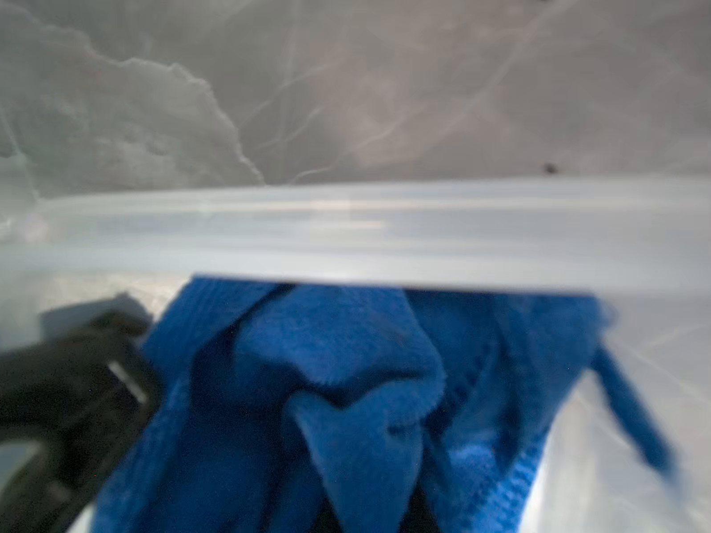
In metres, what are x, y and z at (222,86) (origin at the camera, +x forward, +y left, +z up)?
(0.101, 0.045, 0.057)

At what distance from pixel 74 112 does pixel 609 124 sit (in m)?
0.183

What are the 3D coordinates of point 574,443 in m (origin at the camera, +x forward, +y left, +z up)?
(0.099, -0.074, -0.056)

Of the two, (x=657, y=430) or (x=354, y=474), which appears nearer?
(x=354, y=474)

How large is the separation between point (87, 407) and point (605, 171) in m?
0.136

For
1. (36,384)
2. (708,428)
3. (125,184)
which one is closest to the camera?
(36,384)

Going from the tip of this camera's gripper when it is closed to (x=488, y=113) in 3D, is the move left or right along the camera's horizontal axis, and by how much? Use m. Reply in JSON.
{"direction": "right", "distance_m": 0.034}

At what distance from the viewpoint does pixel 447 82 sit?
0.084 metres

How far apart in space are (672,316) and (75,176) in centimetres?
21.6

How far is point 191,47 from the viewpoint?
101 mm

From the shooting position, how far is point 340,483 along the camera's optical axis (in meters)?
0.066

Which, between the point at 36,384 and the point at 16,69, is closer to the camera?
the point at 36,384

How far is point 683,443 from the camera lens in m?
0.091

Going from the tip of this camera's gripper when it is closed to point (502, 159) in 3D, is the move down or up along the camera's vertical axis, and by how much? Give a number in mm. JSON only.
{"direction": "up", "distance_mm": 78}

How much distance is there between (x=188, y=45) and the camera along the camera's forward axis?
0.331 ft

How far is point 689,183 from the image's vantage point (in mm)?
75

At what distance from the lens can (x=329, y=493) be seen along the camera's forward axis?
0.215ft

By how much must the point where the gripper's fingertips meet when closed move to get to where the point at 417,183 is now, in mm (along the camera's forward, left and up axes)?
(-4, -15, 73)

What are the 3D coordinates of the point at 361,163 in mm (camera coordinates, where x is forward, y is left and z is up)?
(95, -2, 31)

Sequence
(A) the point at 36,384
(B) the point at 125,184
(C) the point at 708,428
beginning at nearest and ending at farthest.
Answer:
(A) the point at 36,384
(C) the point at 708,428
(B) the point at 125,184

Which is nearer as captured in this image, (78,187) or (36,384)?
(36,384)

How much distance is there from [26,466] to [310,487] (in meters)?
0.054

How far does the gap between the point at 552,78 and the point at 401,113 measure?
41mm

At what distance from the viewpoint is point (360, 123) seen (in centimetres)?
9.2

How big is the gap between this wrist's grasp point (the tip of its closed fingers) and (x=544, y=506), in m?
0.072

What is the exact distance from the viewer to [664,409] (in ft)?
0.294

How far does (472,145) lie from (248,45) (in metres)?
0.077
